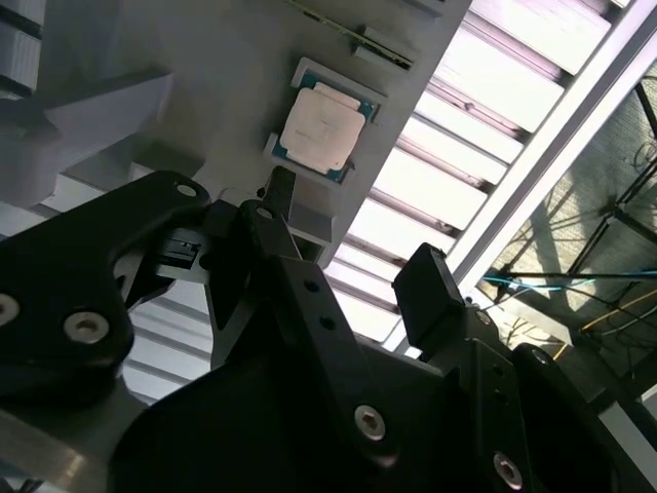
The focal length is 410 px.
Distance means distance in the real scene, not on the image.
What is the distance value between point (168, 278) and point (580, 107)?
27.2 cm

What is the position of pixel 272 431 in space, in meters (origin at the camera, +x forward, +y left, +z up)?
(0.065, 0.009, -0.030)

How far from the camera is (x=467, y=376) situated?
0.285ft

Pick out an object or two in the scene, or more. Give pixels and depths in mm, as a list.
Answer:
- cpu [322,125]: 243 mm

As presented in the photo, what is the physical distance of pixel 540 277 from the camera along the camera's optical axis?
1226 millimetres

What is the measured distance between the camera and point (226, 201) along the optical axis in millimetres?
120

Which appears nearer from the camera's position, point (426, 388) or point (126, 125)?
point (426, 388)

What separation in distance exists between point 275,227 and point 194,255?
0.02m

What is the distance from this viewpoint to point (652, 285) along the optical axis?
4.193 feet

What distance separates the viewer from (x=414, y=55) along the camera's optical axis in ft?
0.72

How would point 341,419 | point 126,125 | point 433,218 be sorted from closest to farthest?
1. point 341,419
2. point 126,125
3. point 433,218

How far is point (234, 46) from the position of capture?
23.7cm

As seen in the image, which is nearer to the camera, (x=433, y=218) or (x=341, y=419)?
(x=341, y=419)

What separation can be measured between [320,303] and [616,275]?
122.4 centimetres

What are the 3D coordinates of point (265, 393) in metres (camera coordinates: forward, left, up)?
(0.070, 0.011, -0.026)

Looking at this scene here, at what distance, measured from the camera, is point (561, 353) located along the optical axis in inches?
55.75

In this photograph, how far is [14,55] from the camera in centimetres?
24.6

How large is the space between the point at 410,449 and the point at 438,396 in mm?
19
